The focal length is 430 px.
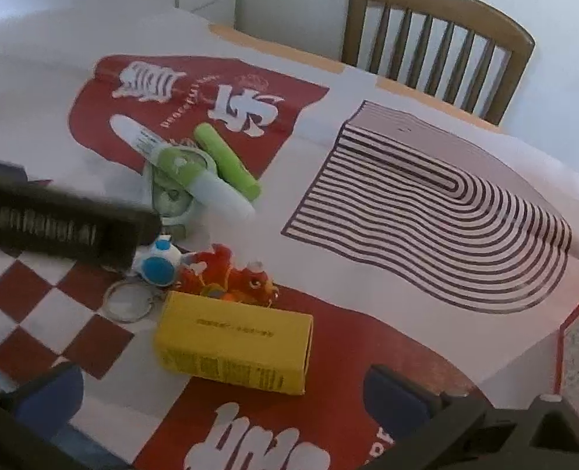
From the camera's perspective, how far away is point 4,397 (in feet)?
0.251

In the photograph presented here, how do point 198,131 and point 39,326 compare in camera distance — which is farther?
point 198,131

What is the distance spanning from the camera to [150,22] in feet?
1.704

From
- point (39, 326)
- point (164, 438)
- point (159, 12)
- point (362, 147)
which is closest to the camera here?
point (164, 438)

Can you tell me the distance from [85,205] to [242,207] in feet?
0.470

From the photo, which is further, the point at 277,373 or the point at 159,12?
the point at 159,12

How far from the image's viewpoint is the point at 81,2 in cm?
54.6

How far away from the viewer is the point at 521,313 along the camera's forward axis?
271 mm

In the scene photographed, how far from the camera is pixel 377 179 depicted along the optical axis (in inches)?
13.18

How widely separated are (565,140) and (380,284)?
1056 millimetres

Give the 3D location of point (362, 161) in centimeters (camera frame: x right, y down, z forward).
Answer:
(5.9, -6.0, 34.5)

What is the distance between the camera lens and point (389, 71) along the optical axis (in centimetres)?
105.4

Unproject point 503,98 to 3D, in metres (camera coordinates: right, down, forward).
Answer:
(0.547, -0.346, 0.962)

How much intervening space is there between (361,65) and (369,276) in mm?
921

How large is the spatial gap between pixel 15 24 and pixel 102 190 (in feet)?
1.489

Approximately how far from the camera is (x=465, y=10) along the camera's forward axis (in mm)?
874

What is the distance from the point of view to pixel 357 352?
9.05 inches

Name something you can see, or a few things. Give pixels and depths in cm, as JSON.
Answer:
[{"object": "yellow box", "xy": [234, 348], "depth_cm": 18.9}, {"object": "red toy", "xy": [228, 279], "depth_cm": 22.9}]
